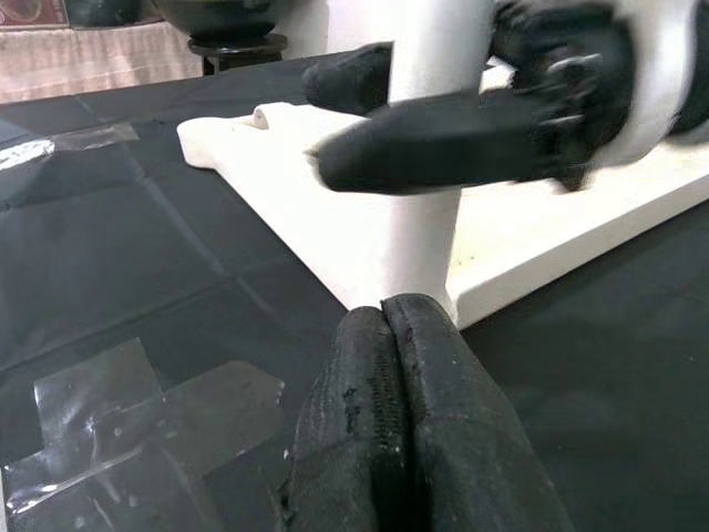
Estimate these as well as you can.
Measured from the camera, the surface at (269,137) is 0.44 m away.
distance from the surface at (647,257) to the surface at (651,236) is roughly 0.04 m
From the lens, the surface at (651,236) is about 0.39 m away.
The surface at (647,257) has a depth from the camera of 0.37 m.
